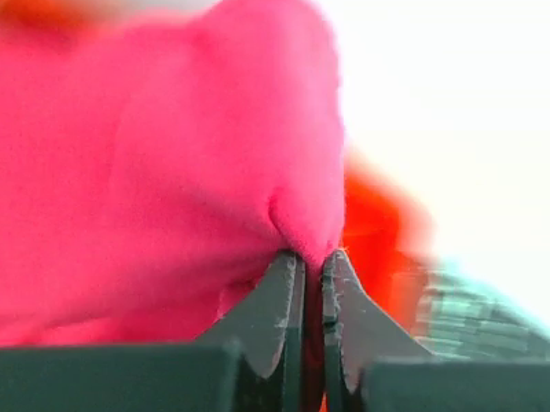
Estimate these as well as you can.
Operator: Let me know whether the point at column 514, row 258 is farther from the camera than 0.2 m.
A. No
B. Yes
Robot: B. Yes
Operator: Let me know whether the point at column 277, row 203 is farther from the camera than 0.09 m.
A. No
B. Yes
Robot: B. Yes
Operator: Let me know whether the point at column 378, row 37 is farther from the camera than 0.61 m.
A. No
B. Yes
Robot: A. No
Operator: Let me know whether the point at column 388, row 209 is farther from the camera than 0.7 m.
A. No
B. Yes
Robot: A. No
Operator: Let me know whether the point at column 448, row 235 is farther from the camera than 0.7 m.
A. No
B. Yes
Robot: A. No
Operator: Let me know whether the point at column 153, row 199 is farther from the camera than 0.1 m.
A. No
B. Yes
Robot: B. Yes
